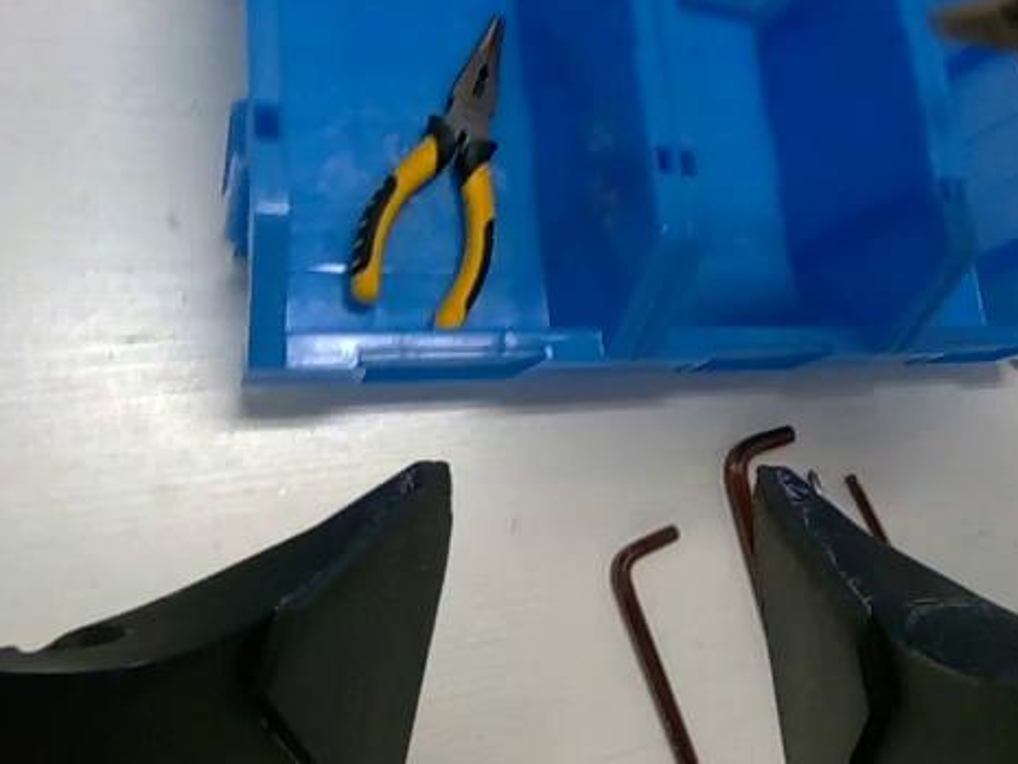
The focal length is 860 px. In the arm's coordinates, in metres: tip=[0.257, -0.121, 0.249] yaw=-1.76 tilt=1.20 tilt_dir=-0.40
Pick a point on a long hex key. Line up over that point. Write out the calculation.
Long hex key: pixel (657, 541)
Spot straight below the gripper: (335, 557)
Gap right in the image ≈ 0.148 m
Gap up in the image ≈ 0.013 m
Image right, in the arm's axes = (cos(yaw), sin(yaw)) = (cos(-1.76), sin(-1.76)) = (-0.188, -0.982)
Image up, in the arm's axes = (-sin(yaw), cos(yaw)) = (0.982, -0.188)
Move = gap right * image right + gap up * image up = 0.148 * (-0.188, -0.982) + 0.013 * (0.982, -0.188) = (-0.015, -0.148) m
Goal = tip + move = (0.257, -0.121) + (-0.015, -0.148) = (0.242, -0.269) m
Distance to move = sqrt((-0.015)^2 + (-0.148)^2) = 0.149 m
Lined up already (within 0.02 m)? 0.149 >= 0.02, so no
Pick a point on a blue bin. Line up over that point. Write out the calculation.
Blue bin: pixel (756, 171)
Spot straight below the gripper: (335, 557)
Gap right in the image ≈ 0.209 m
Gap up in the image ≈ 0.223 m
Image right, in the arm's axes = (cos(yaw), sin(yaw)) = (cos(-1.76), sin(-1.76)) = (-0.188, -0.982)
Image up, in the arm's axes = (-sin(yaw), cos(yaw)) = (0.982, -0.188)
Move = gap right * image right + gap up * image up = 0.209 * (-0.188, -0.982) + 0.223 * (0.982, -0.188) = (0.180, -0.247) m
Goal = tip + move = (0.257, -0.121) + (0.180, -0.247) = (0.437, -0.368) m
Distance to move = sqrt(0.180^2 + (-0.247)^2) = 0.306 m
Lined up already (within 0.02 m)? 0.306 >= 0.02, so no
